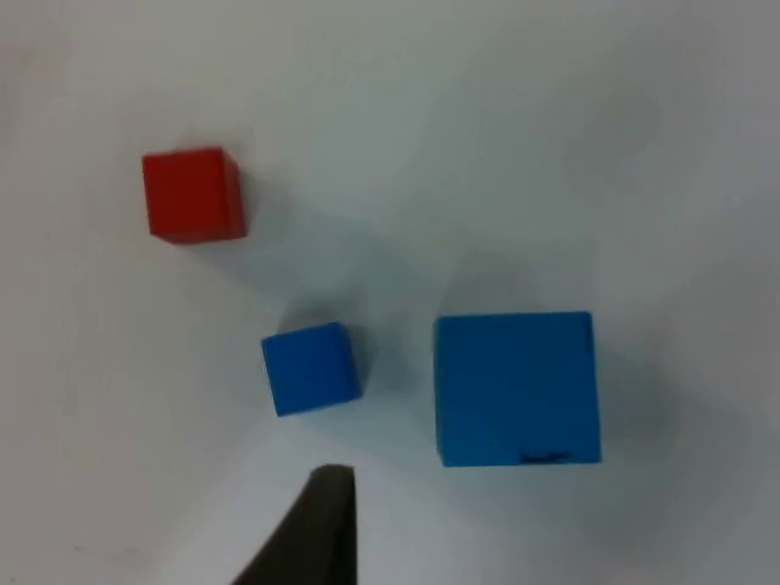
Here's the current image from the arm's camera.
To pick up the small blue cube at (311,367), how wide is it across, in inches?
It's about 1.2 in across.
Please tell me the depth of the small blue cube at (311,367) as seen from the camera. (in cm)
26.1 cm from the camera.
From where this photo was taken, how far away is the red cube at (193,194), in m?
Close to 0.269 m.
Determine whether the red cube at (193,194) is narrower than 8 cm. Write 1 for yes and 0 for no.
1
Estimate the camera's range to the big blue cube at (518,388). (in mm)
It's roughly 238 mm from the lens.
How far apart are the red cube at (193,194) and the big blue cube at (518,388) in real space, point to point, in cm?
It comes to 13.4 cm.
